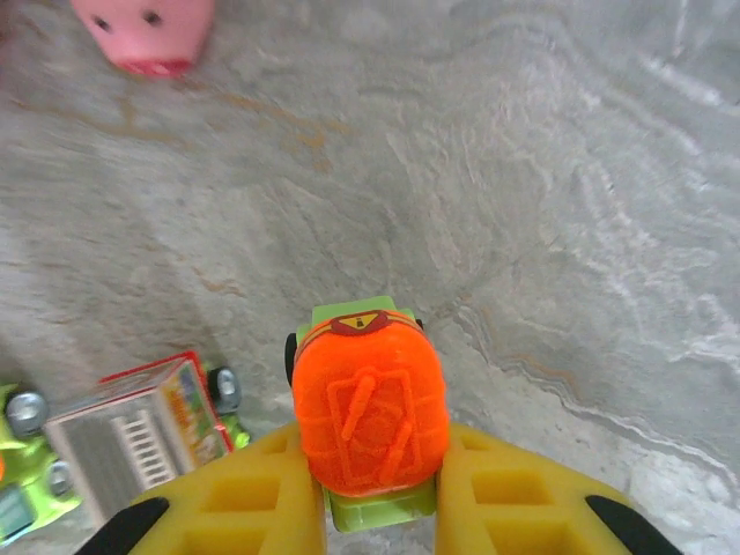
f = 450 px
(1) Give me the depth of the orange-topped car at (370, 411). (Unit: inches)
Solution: About 2.8 inches.
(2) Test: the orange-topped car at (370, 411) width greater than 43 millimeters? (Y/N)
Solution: N.
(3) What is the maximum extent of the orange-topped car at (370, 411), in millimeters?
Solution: About 41 millimeters.
